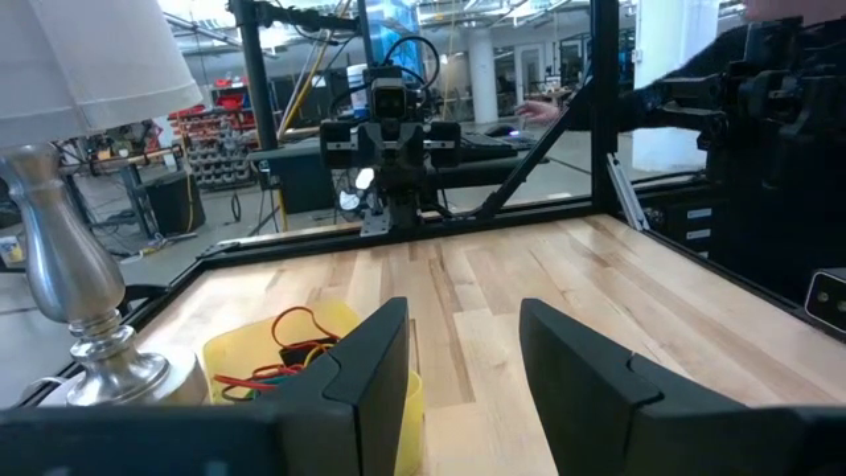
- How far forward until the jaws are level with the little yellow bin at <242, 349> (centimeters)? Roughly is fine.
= 20
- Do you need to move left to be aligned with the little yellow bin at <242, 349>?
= Yes.
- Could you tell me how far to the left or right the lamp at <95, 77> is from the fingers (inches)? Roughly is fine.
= 8 left
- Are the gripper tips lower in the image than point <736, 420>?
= No.
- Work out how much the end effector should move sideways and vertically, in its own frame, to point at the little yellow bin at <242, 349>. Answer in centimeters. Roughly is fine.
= 16 left; 15 down
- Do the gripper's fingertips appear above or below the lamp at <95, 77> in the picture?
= Below.
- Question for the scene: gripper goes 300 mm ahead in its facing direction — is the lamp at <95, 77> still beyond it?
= No.
